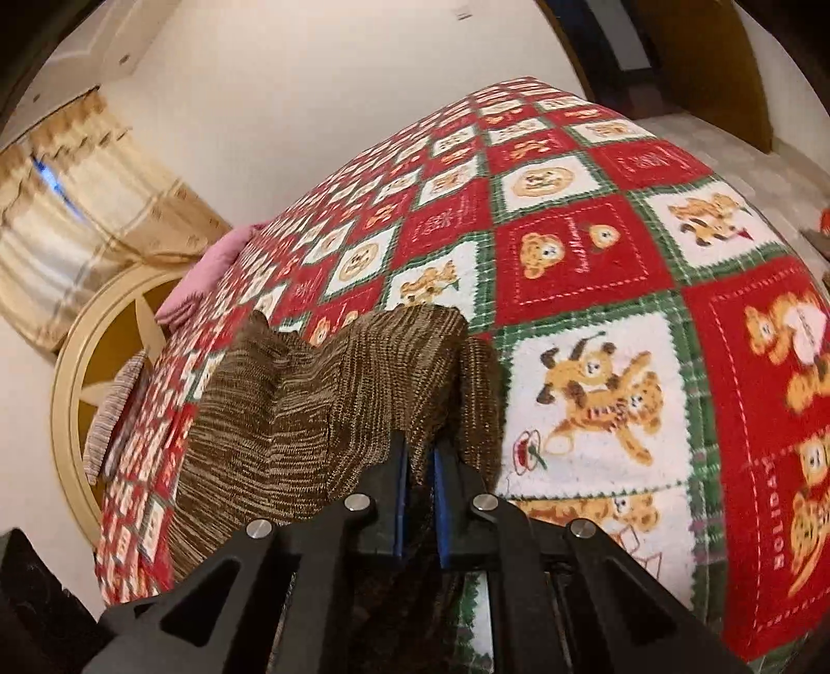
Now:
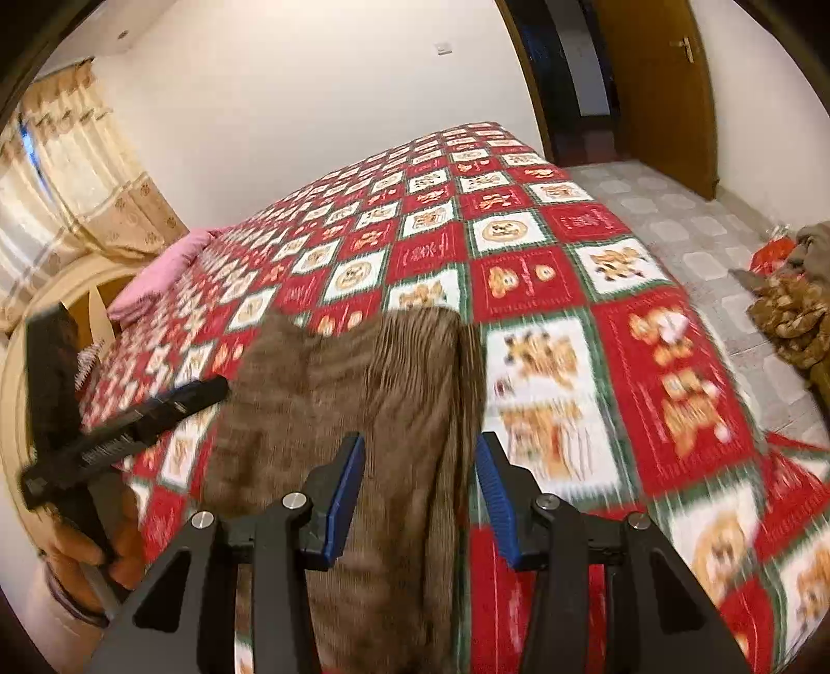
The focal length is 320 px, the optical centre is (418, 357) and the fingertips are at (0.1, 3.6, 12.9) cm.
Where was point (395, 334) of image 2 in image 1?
[365, 353]
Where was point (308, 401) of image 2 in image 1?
[263, 449]
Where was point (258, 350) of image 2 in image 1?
[218, 377]
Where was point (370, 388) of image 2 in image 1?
[329, 440]
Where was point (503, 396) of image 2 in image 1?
[524, 474]
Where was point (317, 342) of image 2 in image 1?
[287, 361]
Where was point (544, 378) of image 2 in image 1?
[601, 436]
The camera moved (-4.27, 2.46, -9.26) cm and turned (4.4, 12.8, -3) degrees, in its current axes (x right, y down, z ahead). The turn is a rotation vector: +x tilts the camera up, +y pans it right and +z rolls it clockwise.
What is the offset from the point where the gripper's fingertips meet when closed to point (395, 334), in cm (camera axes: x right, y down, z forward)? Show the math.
Match in image 1: (365, 353)
Lens distortion: small
Corrected for the turn = (365, 353) rotated by (-4.4, -12.8, 3) degrees = (287, 373)
Parallax in x = 287 - 395 = -108 px
Pixels from centre = 287 - 418 = -131 px
Depth = (focal length * move right - pixels from centre * move ahead) / parallax = (320 * (-4.27) - (-131) * (-9.26)) / (-108) = (-1366.4 - 1213.06) / (-108) = -2579.46 / (-108) = 23.9 cm
Right of the camera = (x - centre x) * depth / focal length = (395 - 418) * 23.9 / 320 = -1.7 cm
Down from the camera = (y - centre y) * depth / focal length = (334 - 357) * 23.9 / 320 = -1.7 cm
From the fingertips = (right, down, depth) - fingertips = (-1.7, -1.7, 23.9) - (0.1, 3.6, 12.9) = (-1.8, -5.3, 11.0) cm
If I closed now, would that point be between the fingertips? no
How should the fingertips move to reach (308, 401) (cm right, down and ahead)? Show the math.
Match in image 1: (263, 449)
Lens distortion: large, but it has little effect on this depth
Corrected for the turn = (263, 449) rotated by (-4.4, -12.8, 3) degrees = (149, 481)
Parallax in x = 149 - 308 = -159 px
Pixels from centre = 149 - 418 = -269 px
Depth = (focal length * move right - pixels from centre * move ahead) / parallax = (320 * (-4.27) - (-269) * (-9.26)) / (-159) = (-1366.4 - 2490.94) / (-159) = -3857.34 / (-159) = 24.3 cm
Right of the camera ~ -8.8 cm
Down from the camera ~ 3.5 cm
From the fingertips = (right, down, depth) - fingertips = (-8.8, 3.5, 24.3) - (0.1, 3.6, 12.9) = (-8.9, -0.1, 11.4) cm
If I closed now, would that point be between the fingertips? no
